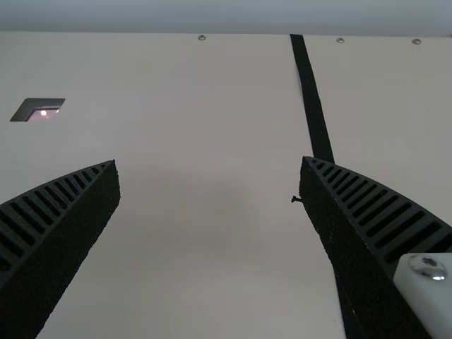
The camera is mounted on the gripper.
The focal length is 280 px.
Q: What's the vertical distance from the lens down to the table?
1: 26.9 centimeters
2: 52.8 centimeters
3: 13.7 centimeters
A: 1
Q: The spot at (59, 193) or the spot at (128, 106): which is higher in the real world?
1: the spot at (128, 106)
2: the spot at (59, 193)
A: 2
